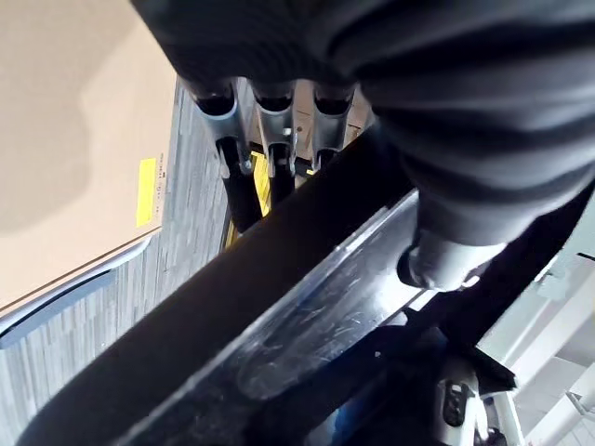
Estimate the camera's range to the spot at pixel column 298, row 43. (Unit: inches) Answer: 2.5
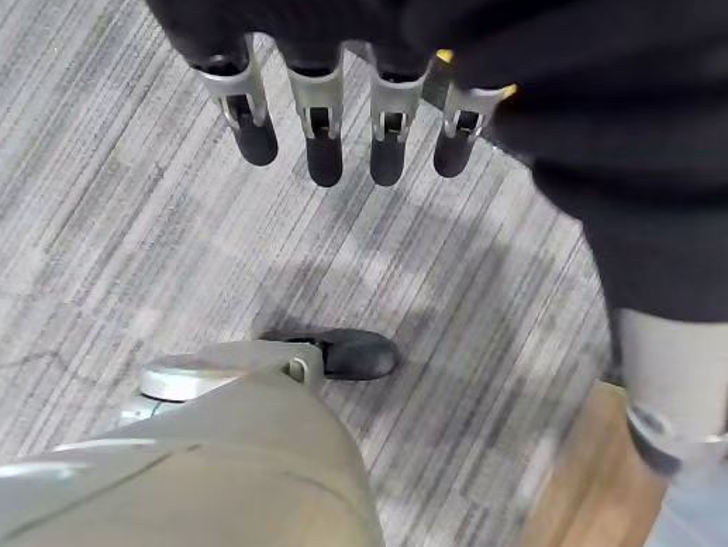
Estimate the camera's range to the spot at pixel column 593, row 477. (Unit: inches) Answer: 21.4
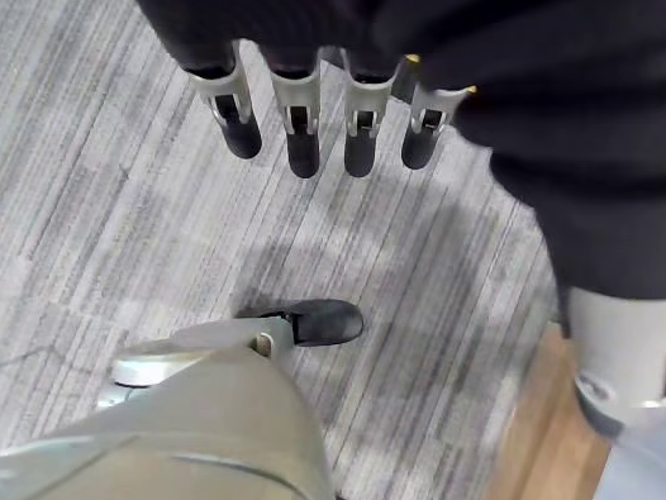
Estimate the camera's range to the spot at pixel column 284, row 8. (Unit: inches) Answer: 2.6
